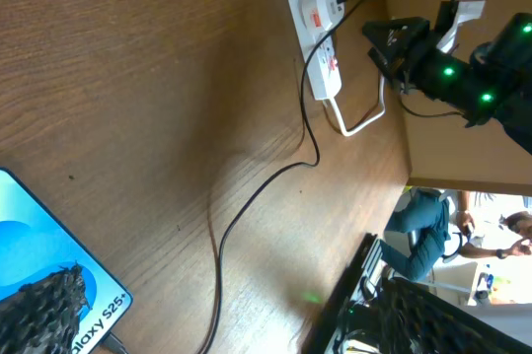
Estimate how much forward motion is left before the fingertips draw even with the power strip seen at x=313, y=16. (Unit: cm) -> 41.5 centimeters.
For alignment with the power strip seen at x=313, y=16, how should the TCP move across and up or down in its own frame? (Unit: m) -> 0.104 meters right, 0.079 meters up.
